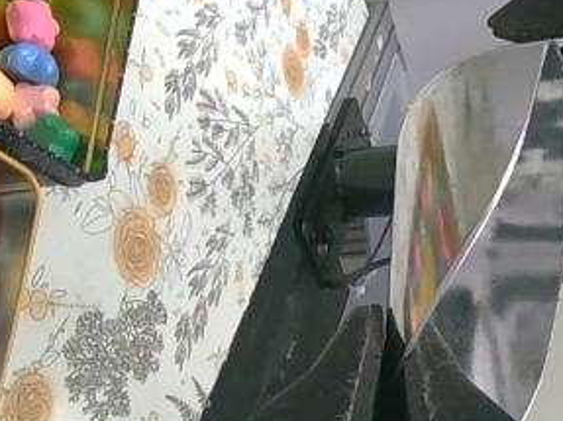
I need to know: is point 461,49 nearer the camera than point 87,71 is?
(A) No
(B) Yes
(A) No
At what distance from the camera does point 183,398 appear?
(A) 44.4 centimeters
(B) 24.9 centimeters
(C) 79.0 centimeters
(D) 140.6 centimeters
(A) 44.4 centimeters
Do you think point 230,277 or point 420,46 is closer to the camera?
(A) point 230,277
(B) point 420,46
(A) point 230,277
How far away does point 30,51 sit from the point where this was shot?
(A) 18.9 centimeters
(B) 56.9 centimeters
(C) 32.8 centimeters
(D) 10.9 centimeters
(C) 32.8 centimeters
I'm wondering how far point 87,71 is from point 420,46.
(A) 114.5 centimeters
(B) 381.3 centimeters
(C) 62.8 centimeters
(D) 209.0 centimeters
(C) 62.8 centimeters
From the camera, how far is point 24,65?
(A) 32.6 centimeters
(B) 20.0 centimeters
(A) 32.6 centimeters
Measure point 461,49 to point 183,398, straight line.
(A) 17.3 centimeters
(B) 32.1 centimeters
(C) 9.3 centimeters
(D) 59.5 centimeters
(D) 59.5 centimeters
